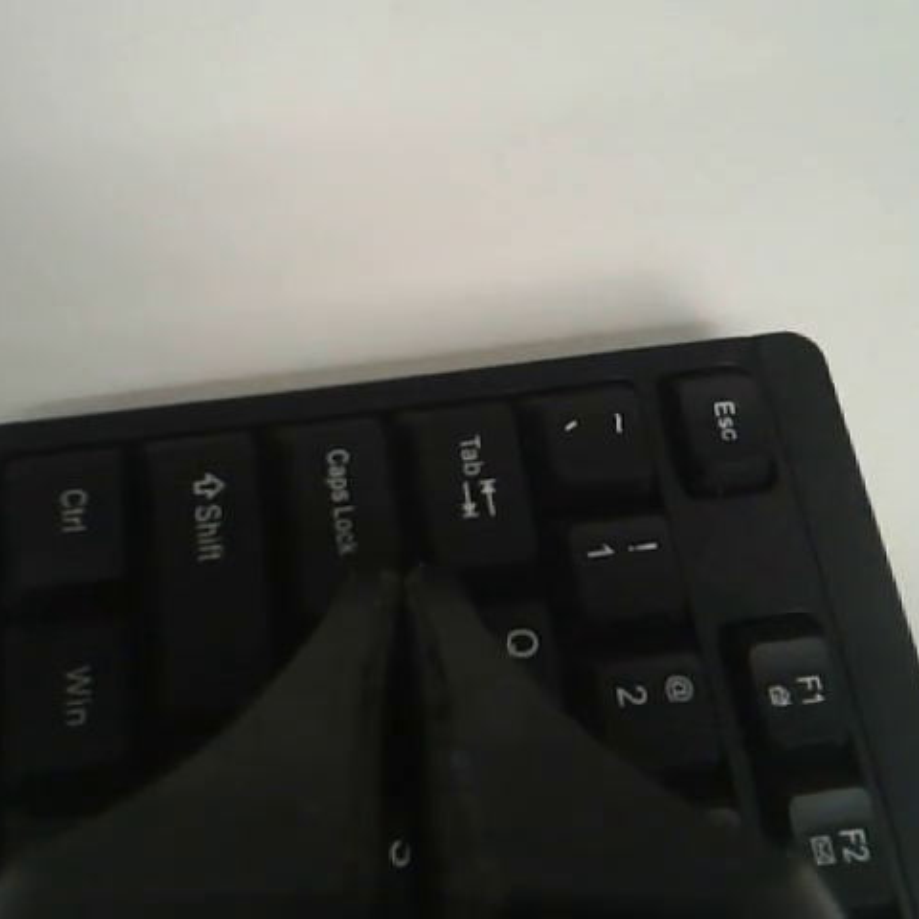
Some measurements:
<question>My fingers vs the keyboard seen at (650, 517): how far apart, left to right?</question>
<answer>Probably 1.4 in to the right.</answer>
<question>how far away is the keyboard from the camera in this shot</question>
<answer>About 5.2 in from the camera.</answer>
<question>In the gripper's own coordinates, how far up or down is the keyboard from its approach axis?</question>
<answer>Moving 0.6 in up aligns it.</answer>
